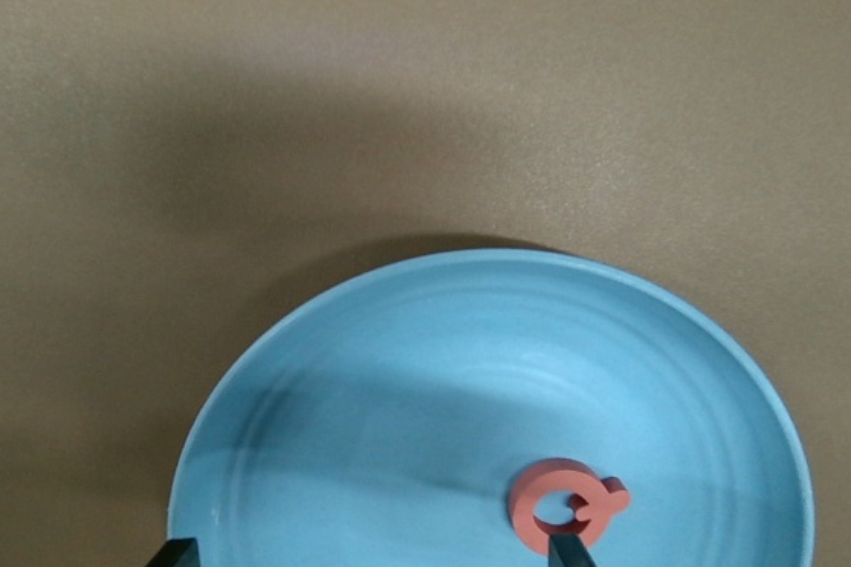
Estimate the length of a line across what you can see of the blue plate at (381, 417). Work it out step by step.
True size: about 18.4 cm
Edges: (176, 471), (808, 471)
Apparent size = 808 - 176 = 632 px
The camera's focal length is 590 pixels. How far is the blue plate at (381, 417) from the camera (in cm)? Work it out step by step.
Distance from the camera = focal length * true size / apparent size = 590 * 18.4 / 632 = 17.2 cm
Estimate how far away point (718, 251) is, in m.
0.181
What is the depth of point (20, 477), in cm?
20.3
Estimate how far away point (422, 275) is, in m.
0.163
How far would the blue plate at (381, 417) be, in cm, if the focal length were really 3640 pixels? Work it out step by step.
Distance from the camera = focal length * true size / apparent size = 3640 * 18.4 / 632 = 106.0 cm
